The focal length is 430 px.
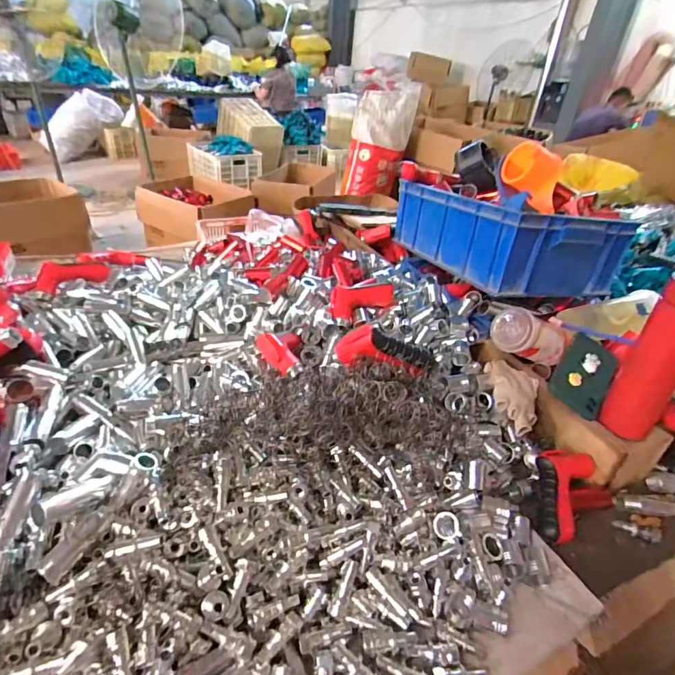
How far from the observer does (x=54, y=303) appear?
805mm

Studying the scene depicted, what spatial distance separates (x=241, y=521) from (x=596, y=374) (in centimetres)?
53.8

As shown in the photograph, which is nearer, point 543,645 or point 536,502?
point 543,645

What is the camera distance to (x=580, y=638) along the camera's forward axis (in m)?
0.464

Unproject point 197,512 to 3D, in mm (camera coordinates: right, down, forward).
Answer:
(-143, 178, 435)

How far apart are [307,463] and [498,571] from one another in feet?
0.812

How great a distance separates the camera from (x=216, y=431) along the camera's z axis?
48.1cm

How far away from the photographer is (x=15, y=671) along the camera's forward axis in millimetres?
343

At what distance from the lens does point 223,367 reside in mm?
638

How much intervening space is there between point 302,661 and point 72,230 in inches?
101.32

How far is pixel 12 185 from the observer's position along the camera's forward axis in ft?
7.149

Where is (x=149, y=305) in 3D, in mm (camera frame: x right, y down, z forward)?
(-375, -64, 850)

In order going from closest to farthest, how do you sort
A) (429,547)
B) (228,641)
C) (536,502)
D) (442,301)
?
(228,641) < (429,547) < (536,502) < (442,301)

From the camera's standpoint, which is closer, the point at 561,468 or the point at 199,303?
the point at 561,468

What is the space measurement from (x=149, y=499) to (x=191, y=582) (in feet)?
0.301

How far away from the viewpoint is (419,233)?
93.4cm

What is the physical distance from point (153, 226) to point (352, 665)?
2.461 meters

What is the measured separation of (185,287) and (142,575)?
556mm

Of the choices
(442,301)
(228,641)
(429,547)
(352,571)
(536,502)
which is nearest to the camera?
(228,641)

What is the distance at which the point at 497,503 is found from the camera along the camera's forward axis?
531 millimetres

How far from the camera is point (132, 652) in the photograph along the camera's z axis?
363 millimetres

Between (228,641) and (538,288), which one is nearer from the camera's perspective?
(228,641)

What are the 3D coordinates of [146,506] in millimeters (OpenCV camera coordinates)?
(-194, 172, 432)
